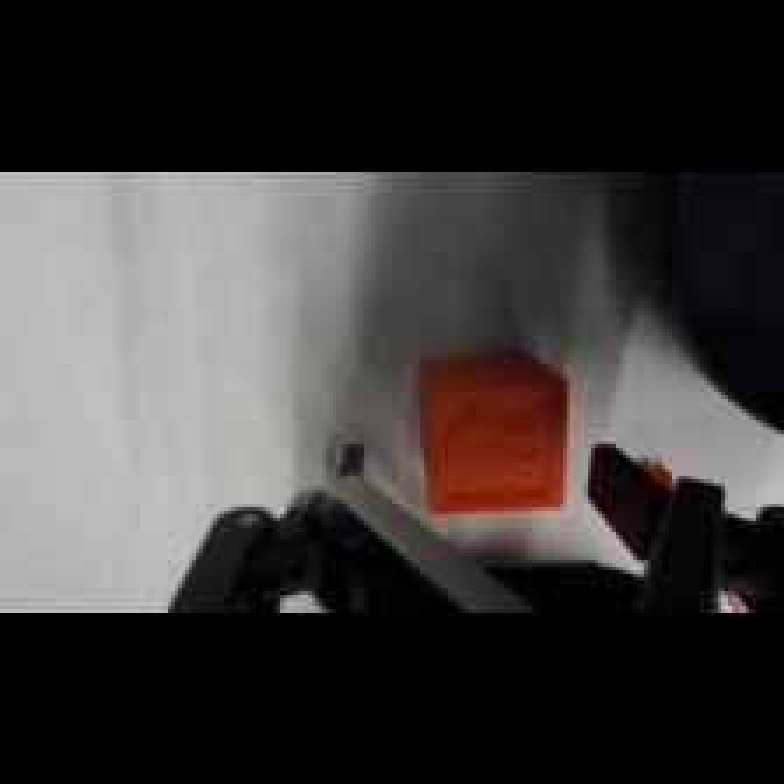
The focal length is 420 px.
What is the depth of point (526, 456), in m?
0.17
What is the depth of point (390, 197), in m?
0.19
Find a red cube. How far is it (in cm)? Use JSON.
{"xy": [495, 432], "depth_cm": 16.6}
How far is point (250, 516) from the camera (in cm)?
10.1
